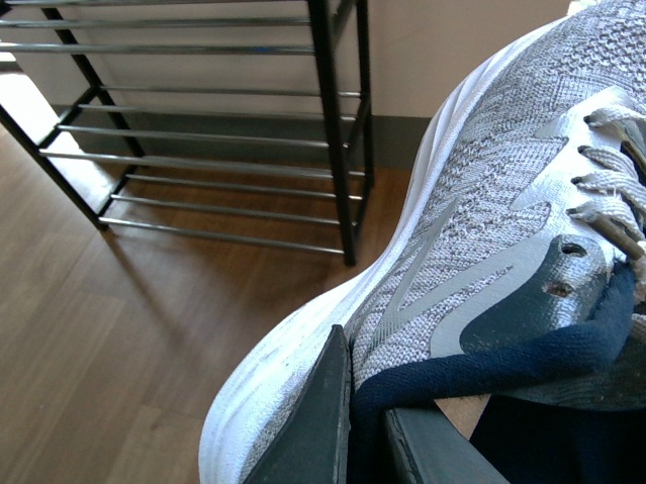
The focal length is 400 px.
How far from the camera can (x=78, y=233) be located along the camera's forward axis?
87.1 centimetres

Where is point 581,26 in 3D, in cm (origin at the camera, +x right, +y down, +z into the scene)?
(9.2, -7.7, 14.3)

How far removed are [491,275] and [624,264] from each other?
26 millimetres

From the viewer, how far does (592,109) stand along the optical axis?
0.374 feet

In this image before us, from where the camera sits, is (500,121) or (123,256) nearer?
(500,121)

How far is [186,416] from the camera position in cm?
61.2

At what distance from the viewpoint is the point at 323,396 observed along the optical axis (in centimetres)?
7.0

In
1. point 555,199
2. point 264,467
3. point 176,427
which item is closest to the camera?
point 264,467

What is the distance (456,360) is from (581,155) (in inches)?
2.71

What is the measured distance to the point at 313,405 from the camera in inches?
2.68

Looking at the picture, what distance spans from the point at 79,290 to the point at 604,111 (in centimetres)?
87.5

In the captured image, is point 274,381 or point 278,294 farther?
point 278,294

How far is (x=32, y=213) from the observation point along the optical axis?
92.4 cm

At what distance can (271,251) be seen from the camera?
2.576 ft

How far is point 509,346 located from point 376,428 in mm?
26

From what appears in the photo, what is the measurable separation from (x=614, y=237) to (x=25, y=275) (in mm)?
991

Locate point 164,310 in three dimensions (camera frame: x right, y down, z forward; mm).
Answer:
(-288, 125, 727)

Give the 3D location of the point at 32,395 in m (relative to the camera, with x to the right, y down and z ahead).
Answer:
(-0.483, 0.256, 0.661)

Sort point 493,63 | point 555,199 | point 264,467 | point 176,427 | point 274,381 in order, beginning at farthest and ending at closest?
point 176,427 > point 493,63 > point 274,381 > point 555,199 > point 264,467

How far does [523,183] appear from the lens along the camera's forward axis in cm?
9.9

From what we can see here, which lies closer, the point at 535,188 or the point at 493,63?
the point at 535,188

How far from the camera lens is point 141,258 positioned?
2.657 ft
